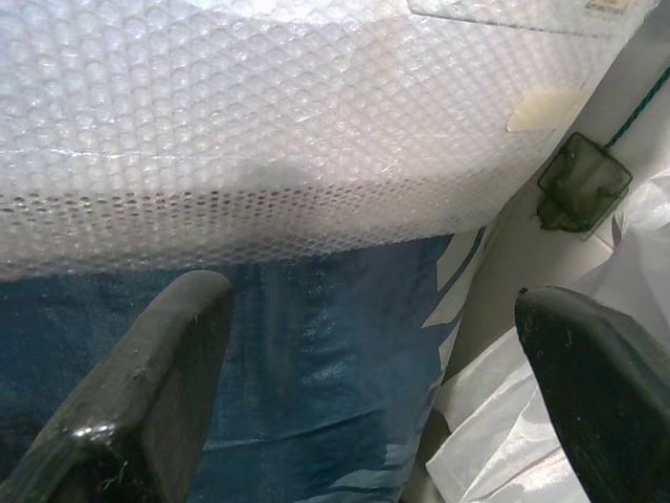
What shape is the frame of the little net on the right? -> Roughly square with rounded corners
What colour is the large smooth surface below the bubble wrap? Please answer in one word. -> Blue
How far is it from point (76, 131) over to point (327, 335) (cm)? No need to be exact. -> 25
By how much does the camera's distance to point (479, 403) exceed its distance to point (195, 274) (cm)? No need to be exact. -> 47
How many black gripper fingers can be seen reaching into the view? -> There are two black gripper fingers.
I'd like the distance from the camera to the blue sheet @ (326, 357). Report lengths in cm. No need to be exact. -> 39
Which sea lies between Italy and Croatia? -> The Adriatic Sea
